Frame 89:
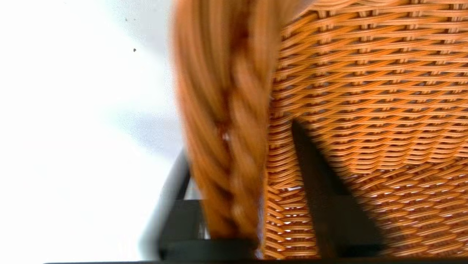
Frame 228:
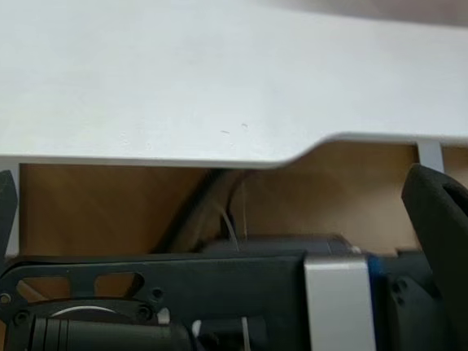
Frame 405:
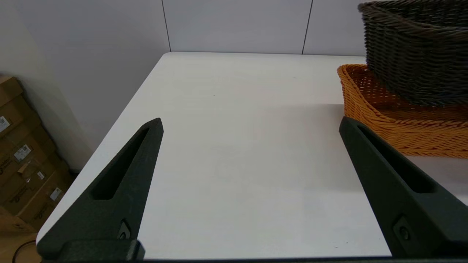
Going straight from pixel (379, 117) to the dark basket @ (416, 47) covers 10.9 centimetres.
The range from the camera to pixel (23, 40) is 66.9 centimetres.
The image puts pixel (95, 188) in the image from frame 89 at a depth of 16.8 centimetres.
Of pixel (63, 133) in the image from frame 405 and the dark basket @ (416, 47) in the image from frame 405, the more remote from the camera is pixel (63, 133) in the image from frame 405.
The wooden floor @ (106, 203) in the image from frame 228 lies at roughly 89.7 centimetres from the camera.
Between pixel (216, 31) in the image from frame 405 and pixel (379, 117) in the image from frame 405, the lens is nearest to pixel (379, 117) in the image from frame 405.
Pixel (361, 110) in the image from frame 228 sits 42.7 centimetres from the camera.
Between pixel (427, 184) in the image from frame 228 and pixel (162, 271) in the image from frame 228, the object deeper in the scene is pixel (162, 271) in the image from frame 228.
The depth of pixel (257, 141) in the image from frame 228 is 39.2 centimetres.
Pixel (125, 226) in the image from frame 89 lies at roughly 19.8 centimetres from the camera.
